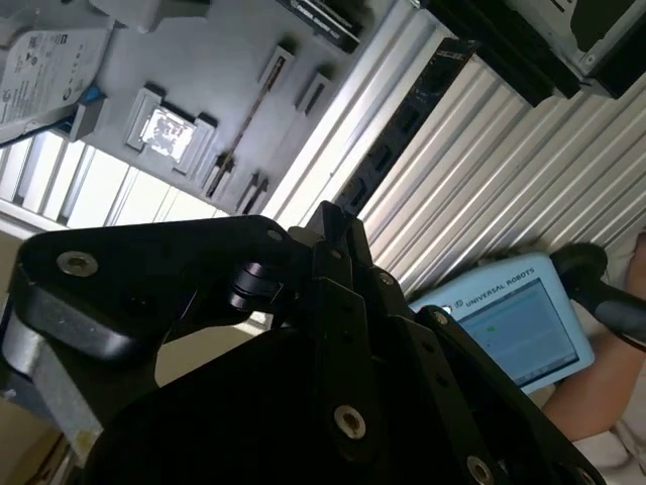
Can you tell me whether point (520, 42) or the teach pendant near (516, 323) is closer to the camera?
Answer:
point (520, 42)
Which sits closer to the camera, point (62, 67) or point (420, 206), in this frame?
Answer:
point (62, 67)
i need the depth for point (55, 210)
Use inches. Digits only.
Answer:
15.1
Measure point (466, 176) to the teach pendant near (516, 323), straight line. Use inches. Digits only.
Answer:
7.5
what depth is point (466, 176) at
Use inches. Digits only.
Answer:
15.7
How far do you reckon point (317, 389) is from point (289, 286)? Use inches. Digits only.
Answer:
1.8
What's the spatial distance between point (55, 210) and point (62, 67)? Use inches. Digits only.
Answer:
6.9
